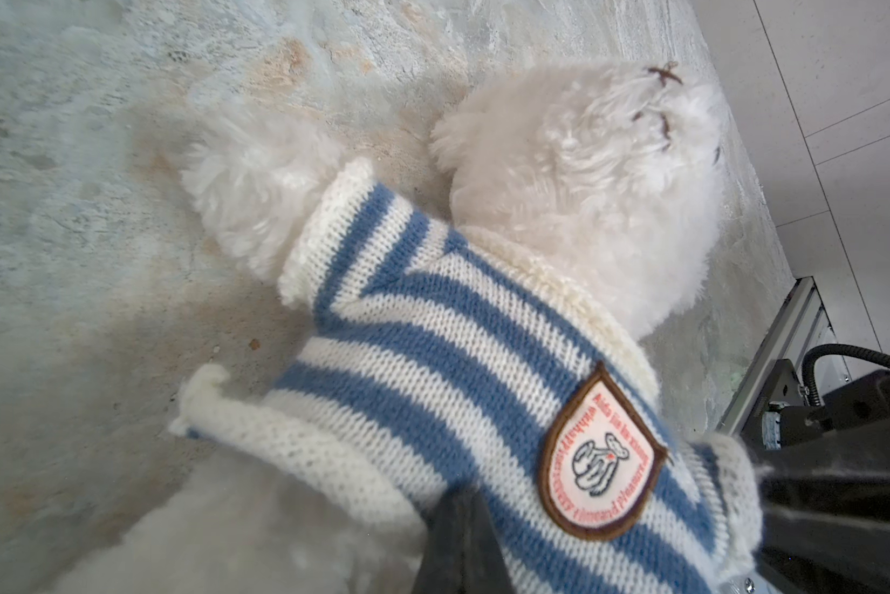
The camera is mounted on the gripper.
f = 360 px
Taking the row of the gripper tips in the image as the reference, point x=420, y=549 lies below it.
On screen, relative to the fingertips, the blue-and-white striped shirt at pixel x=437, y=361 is higher.
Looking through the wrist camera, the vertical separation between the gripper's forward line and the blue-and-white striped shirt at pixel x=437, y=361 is 3.5 cm up.
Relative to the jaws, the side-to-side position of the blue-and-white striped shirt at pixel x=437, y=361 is 0.5 cm left.
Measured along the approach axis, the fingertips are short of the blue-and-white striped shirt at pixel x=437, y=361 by 1.3 cm.
